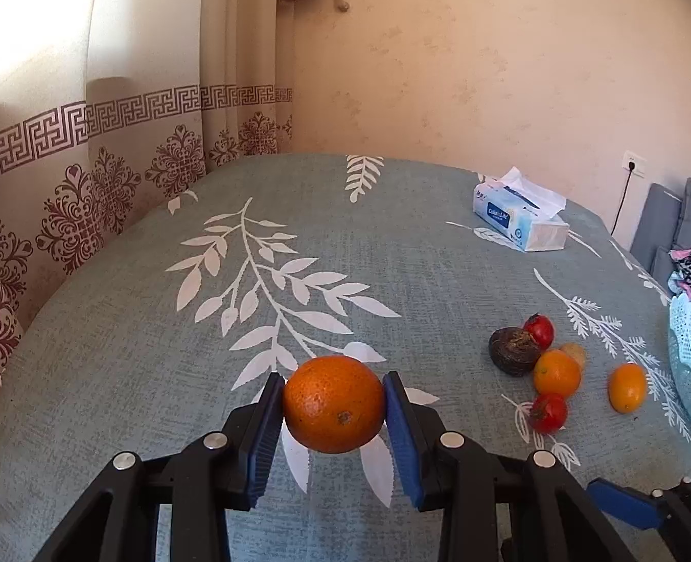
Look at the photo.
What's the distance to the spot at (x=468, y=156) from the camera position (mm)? 1063 millimeters or so.
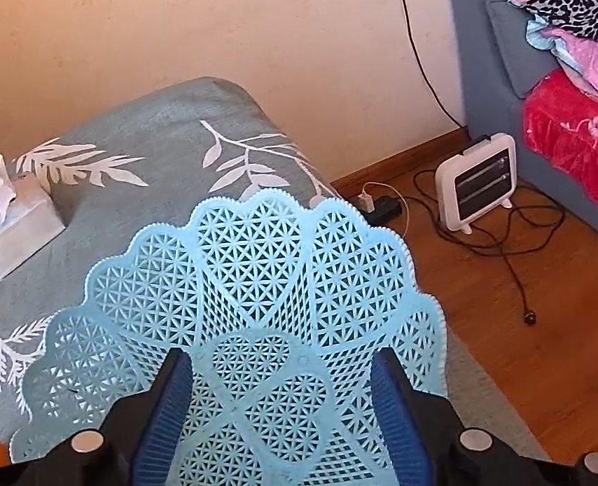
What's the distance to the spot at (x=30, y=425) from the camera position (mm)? 181 millimeters or so.
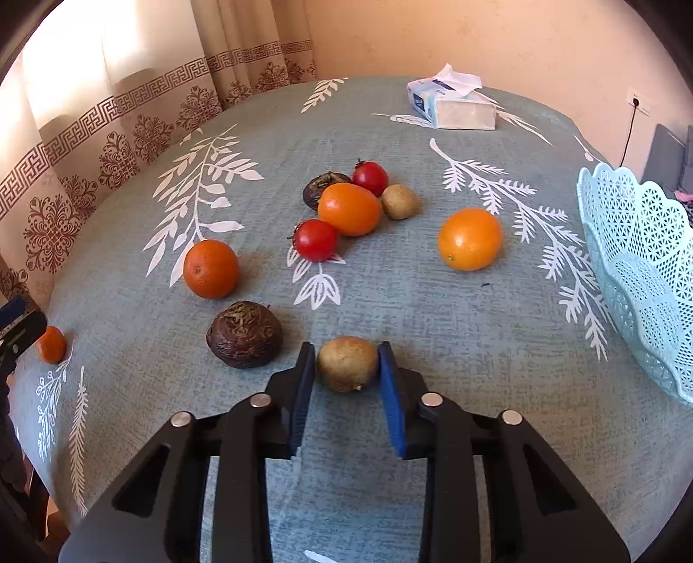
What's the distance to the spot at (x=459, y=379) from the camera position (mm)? 115 millimeters or so.
